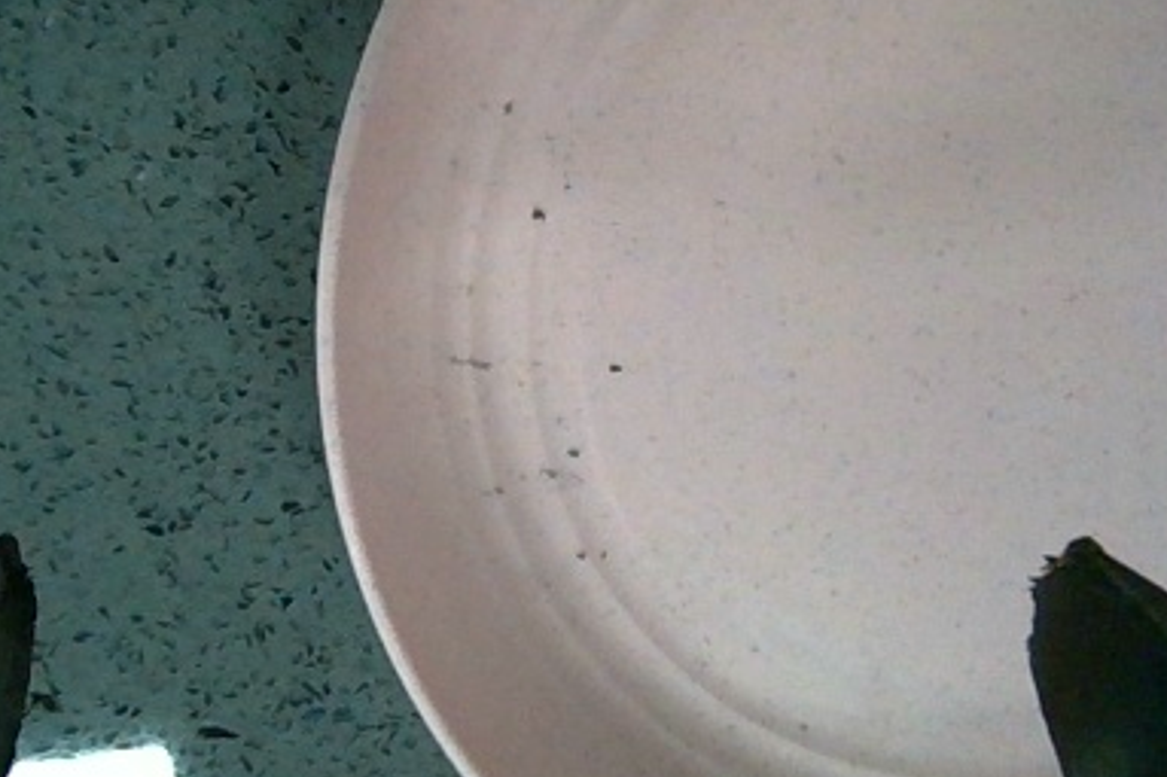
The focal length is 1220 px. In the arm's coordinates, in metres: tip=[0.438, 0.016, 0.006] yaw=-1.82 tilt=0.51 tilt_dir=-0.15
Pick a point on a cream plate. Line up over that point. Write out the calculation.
Cream plate: at (863, 181)
Spot straight below the gripper: (500, 457)
Gap right in the picture ≈ 0.054 m
Gap up in the picture ≈ 0.044 m
Picture right, in the arm's axes = (cos(yaw), sin(yaw)) = (cos(-1.82), sin(-1.82)) = (-0.247, -0.969)
Picture up, in the arm's axes = (-sin(yaw), cos(yaw)) = (0.969, -0.247)
Move = gap right * picture right + gap up * picture up = 0.054 * (-0.247, -0.969) + 0.044 * (0.969, -0.247) = (0.029, -0.063) m
Goal = tip + move = (0.438, 0.016) + (0.029, -0.063) = (0.467, -0.047) m
Length of the move = sqrt(0.029^2 + (-0.063)^2) = 0.069 m
Lined up before moving (within 0.02 m)? 0.069 >= 0.02, so no
